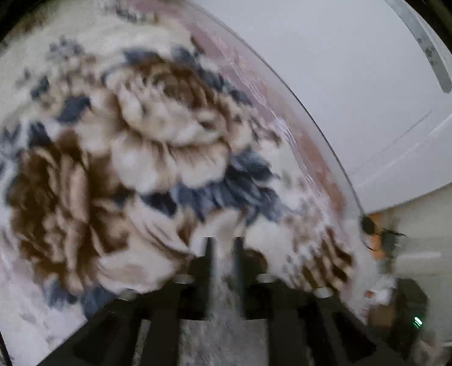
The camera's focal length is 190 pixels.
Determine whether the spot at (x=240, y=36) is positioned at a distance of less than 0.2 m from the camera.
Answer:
No
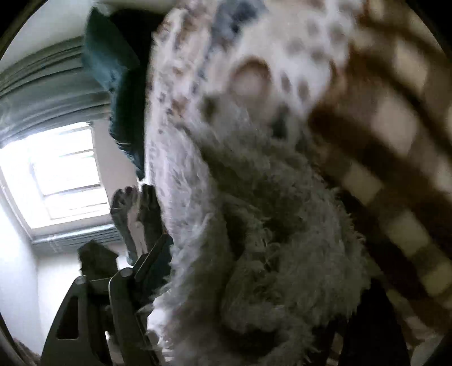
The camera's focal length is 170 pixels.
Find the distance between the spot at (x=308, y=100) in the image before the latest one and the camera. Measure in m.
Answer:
0.439
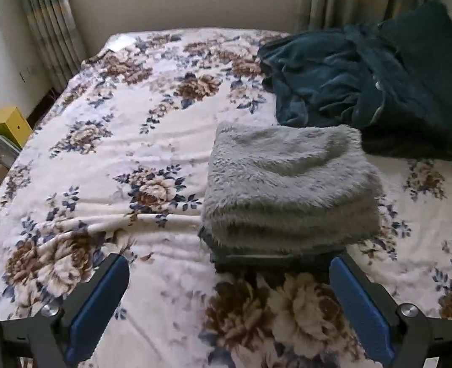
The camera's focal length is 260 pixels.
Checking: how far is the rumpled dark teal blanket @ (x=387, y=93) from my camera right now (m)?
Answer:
0.750
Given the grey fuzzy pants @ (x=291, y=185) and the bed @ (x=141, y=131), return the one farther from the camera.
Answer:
bed
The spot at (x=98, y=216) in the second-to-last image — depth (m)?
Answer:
2.296
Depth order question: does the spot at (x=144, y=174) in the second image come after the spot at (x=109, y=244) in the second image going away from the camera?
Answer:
No
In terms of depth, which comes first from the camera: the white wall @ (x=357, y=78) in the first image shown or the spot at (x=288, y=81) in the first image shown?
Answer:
white wall @ (x=357, y=78) in the first image shown
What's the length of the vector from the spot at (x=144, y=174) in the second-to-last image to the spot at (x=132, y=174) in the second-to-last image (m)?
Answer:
1.164
